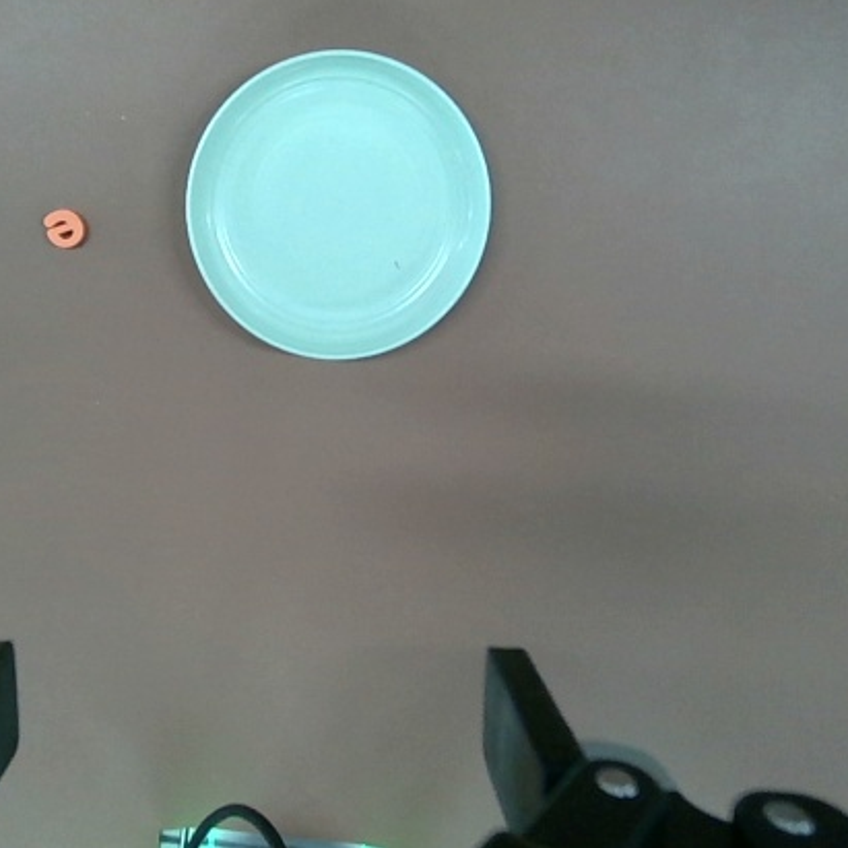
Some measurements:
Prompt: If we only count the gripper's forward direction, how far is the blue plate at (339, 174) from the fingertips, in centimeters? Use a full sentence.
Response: Depth-wise, along the approach, the blue plate at (339, 174) lies in front of the fingers by 38.8 cm.

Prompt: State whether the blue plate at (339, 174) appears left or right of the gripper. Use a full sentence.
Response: Relative to the gripper, the blue plate at (339, 174) is on the right.

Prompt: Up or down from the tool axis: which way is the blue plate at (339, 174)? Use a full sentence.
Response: In the end effector's frame, the vertical direction toward the blue plate at (339, 174) is up.

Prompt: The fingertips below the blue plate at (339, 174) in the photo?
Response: Yes.

